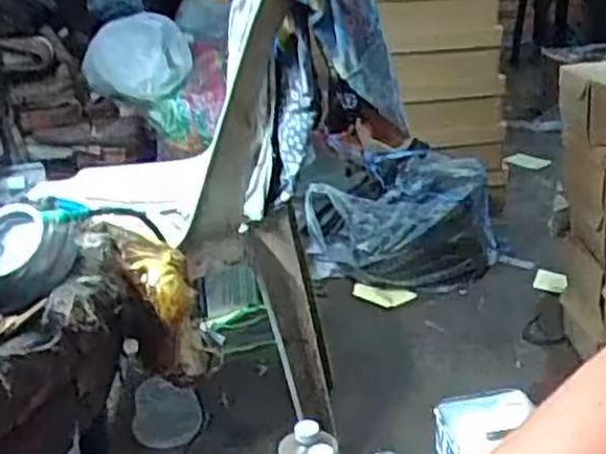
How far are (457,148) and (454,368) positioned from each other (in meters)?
0.648

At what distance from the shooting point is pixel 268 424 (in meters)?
1.231

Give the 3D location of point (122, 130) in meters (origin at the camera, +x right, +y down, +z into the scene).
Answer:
(-0.404, -0.217, 1.749)

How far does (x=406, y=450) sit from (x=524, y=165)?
3.910 ft

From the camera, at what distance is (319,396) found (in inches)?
41.65

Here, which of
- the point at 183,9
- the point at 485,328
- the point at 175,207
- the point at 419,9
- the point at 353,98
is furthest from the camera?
the point at 183,9

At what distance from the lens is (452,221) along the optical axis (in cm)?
157.6

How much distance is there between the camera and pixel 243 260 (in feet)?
3.067

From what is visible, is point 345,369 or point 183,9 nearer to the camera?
point 345,369

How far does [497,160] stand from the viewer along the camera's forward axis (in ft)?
6.346

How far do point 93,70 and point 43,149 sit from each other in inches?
8.27

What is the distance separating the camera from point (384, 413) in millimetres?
1287

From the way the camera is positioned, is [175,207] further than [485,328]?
No

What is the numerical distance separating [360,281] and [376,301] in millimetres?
54

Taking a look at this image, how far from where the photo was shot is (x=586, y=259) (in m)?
1.282

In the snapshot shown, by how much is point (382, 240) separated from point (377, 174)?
8.47 inches

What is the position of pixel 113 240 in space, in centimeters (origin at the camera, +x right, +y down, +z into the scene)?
(-12.0, 0.8, 49.3)

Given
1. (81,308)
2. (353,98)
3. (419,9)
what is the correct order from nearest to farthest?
(81,308), (353,98), (419,9)

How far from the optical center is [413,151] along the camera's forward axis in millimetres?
1700

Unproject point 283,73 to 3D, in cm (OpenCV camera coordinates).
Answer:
(-2.3, -18.1, 90.8)

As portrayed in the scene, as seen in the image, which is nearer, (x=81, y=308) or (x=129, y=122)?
(x=81, y=308)

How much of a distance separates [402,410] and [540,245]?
0.666m

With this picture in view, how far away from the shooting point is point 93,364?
426 millimetres
